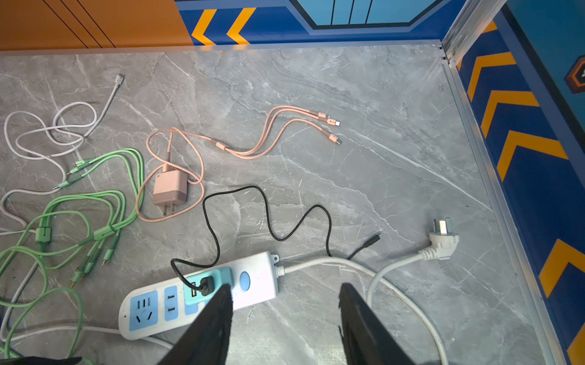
**Sideways move to line up with the pink plug at column 169, row 187, please. A rough figure will do. Spell it out.**
Left: seventeen centimetres

**Left of the end effector or right of it, where's the white power strip at column 259, row 282?**
Left

**Determine how far the end effector tips are from the round white plug at column 444, row 241. A rough figure will do. Spell it out.**
Twenty-six centimetres

**how far ahead of the gripper tips is the pink plug at column 169, row 187 along its axis
A rough figure will do. Spell it out.**
Twenty centimetres

